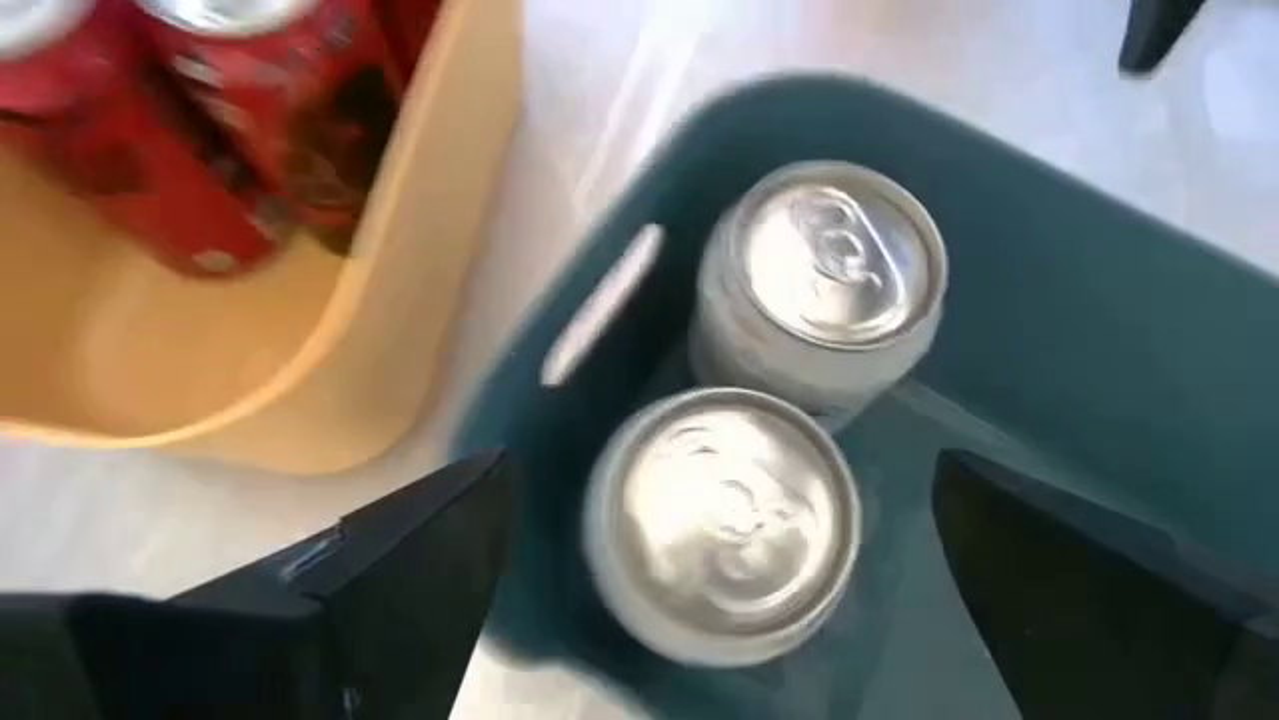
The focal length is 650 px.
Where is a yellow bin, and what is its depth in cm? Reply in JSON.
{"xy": [322, 359], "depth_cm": 15.4}
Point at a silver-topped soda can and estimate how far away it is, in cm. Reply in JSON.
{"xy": [722, 519], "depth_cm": 13.5}
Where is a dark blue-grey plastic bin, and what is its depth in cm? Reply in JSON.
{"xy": [1094, 379], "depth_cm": 23.0}
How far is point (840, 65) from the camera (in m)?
0.348
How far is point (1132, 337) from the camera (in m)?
0.208
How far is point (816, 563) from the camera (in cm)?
13.3
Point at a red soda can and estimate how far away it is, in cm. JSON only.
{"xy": [282, 63], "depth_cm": 18.9}
